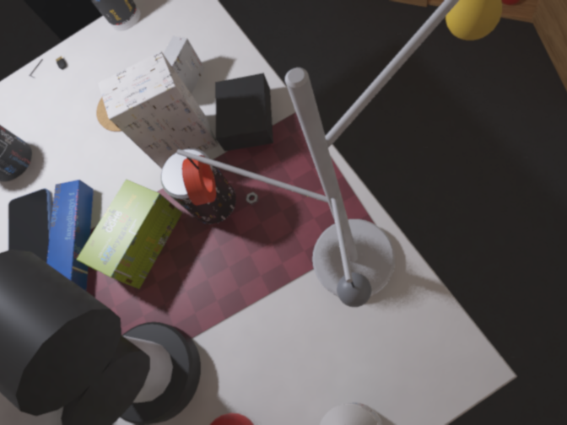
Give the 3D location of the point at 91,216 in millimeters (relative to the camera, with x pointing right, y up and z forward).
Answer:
(-313, -6, 759)

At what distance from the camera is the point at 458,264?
1.349 meters

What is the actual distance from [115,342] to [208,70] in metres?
0.542

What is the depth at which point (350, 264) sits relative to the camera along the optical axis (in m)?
0.621

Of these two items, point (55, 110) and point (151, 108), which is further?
point (55, 110)

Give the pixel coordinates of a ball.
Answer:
[354,293]

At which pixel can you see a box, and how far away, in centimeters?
[131,234], 64.1 centimeters

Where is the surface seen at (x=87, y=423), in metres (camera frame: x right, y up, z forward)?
(-0.187, -0.202, 0.443)

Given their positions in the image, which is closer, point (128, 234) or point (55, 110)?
point (128, 234)

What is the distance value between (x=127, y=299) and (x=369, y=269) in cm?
36.0

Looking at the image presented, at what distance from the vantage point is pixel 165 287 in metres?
0.685

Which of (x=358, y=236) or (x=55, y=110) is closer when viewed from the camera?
(x=358, y=236)

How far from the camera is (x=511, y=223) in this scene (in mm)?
1357

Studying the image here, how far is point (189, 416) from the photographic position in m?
0.612

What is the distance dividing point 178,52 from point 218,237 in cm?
30.7

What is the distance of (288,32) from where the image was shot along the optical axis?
1805 millimetres

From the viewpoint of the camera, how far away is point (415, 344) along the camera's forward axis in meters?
0.581

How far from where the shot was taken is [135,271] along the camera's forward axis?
668mm

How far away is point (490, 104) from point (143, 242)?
128.7 cm
